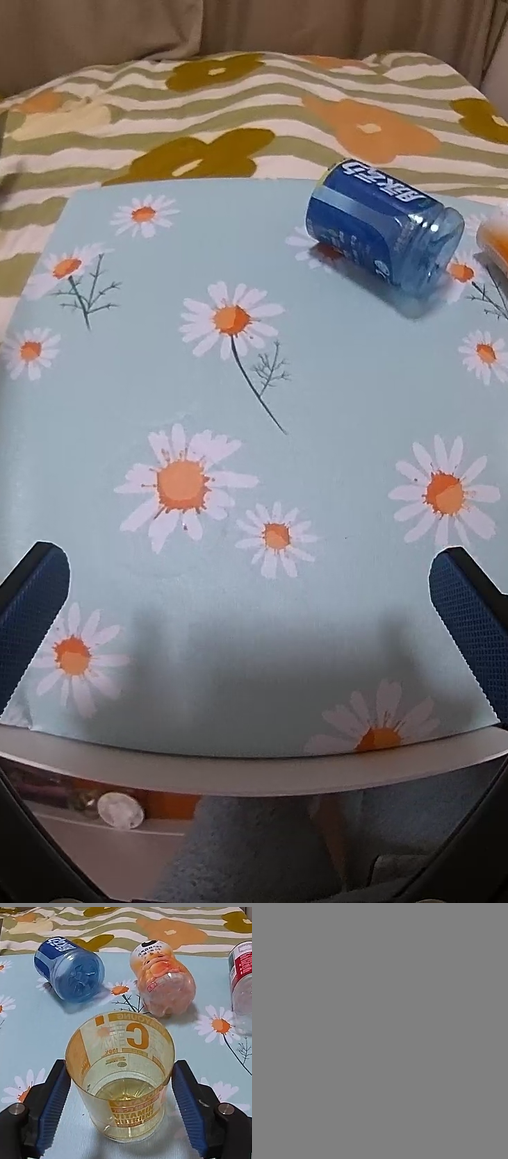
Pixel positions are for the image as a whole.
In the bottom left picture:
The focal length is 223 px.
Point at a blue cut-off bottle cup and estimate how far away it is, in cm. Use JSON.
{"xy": [70, 972], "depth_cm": 24.2}
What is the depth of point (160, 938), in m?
0.82
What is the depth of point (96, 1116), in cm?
12.4
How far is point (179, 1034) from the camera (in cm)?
22.5
